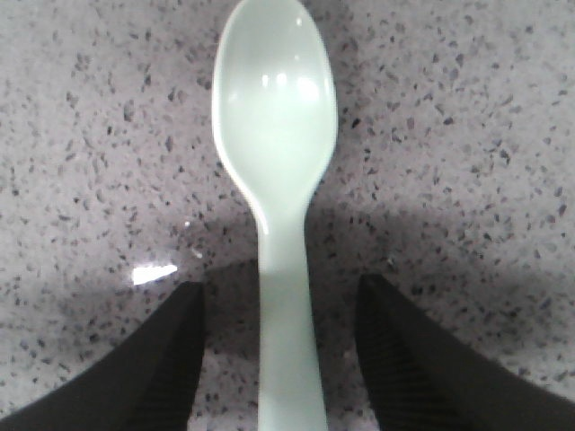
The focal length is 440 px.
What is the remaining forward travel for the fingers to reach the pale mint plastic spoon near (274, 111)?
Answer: 0.016 meters
